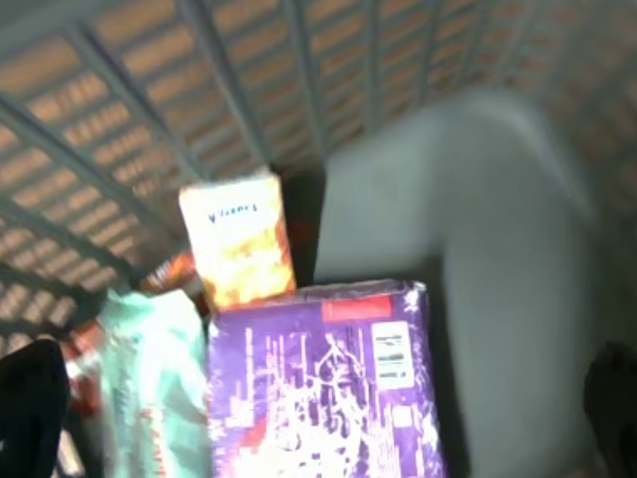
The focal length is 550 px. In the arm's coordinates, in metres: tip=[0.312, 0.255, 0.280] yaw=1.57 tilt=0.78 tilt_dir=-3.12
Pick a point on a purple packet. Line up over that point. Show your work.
Purple packet: at (319, 378)
Where the gripper would land: (327, 363)
Gap right in the image ≈ -0.005 m
Gap up in the image ≈ -0.008 m
Image right, in the arm's axes = (cos(yaw), sin(yaw)) = (cos(1.57), sin(1.57)) = (0.001, 1.000)
Image up, in the arm's axes = (-sin(yaw), cos(yaw)) = (-1.000, 0.001)
Move = gap right × image right + gap up × image up = -0.005 × (0.001, 1.000) + (-0.008) × (-1.000, 0.001) = (0.008, -0.005) m
New position = tip + move = (0.312, 0.255) + (0.008, -0.005) = (0.320, 0.250) m
Length of the move = √(0.008² + (-0.005)²) = 0.009 m
Lined up to begin with (within 0.02 m)? 0.009 < 0.02, so yes
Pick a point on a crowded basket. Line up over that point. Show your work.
Crowded basket: at (285, 61)
Where the gripper would land: (327, 363)
Gap right in the image ≈ -0.020 m
Gap up in the image ≈ 0.128 m
Image right, in the arm's axes = (cos(yaw), sin(yaw)) = (cos(1.57), sin(1.57)) = (0.001, 1.000)
Image up, in the arm's axes = (-sin(yaw), cos(yaw)) = (-1.000, 0.001)
Move = gap right × image right + gap up × image up = -0.020 × (0.001, 1.000) + 0.128 × (-1.000, 0.001) = (-0.128, -0.020) m
New position = tip + move = (0.312, 0.255) + (-0.128, -0.020) = (0.184, 0.235) m
Length of the move = √((-0.128)² + (-0.020)²) = 0.130 m
Lined up to begin with (within 0.02 m)? 0.130 ≥ 0.02, so no
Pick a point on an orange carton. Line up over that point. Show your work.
Orange carton: at (240, 239)
Where the gripper would land: (327, 363)
Gap right in the image ≈ -0.052 m
Gap up in the image ≈ 0.068 m
Image right, in the arm's axes = (cos(yaw), sin(yaw)) = (cos(1.57), sin(1.57)) = (0.001, 1.000)
Image up, in the arm's axes = (-sin(yaw), cos(yaw)) = (-1.000, 0.001)
Move = gap right × image right + gap up × image up = -0.052 × (0.001, 1.000) + 0.068 × (-1.000, 0.001) = (-0.068, -0.052) m
New position = tip + move = (0.312, 0.255) + (-0.068, -0.052) = (0.244, 0.203) m
Length of the move = √((-0.068)² + (-0.052)²) = 0.086 m
Lined up to begin with (within 0.02 m)? 0.086 ≥ 0.02, so no
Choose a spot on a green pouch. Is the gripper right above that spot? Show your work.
Green pouch: at (156, 378)
Where the gripper would land: (327, 363)
Gap right in the image ≈ -0.094 m
Gap up in the image ≈ -0.009 m
Image right, in the arm's axes = (cos(yaw), sin(yaw)) = (cos(1.57), sin(1.57)) = (0.001, 1.000)
Image up, in the arm's axes = (-sin(yaw), cos(yaw)) = (-1.000, 0.001)
Move = gap right × image right + gap up × image up = -0.094 × (0.001, 1.000) + (-0.009) × (-1.000, 0.001) = (0.009, -0.094) m
New position = tip + move = (0.312, 0.255) + (0.009, -0.094) = (0.321, 0.161) m
Length of the move = √(0.009² + (-0.094)²) = 0.094 m
Lined up (within 0.02 m)? 0.094 ≥ 0.02, so no
